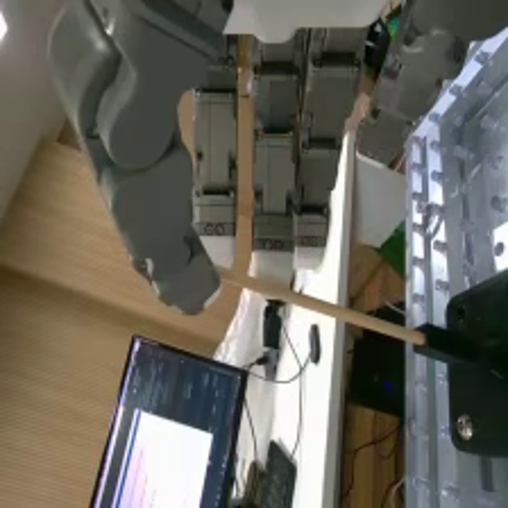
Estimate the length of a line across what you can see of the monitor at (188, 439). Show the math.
True size ≈ 31.4 cm
Edges: (115, 421), (233, 451)
Size in the image = √((233 − 115)² + (451 − 421)²) = 122 px
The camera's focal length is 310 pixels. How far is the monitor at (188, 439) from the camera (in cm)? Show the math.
Depth = focal length × true size / size in the image = 310 × 31.4 / 122 = 79.8 cm
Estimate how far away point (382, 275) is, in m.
1.792
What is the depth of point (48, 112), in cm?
271.6
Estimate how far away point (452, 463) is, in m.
0.185
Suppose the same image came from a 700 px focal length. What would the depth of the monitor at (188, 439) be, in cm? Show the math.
Depth = focal length × true size / size in the image = 700 × 31.4 / 122 = 180.2 cm
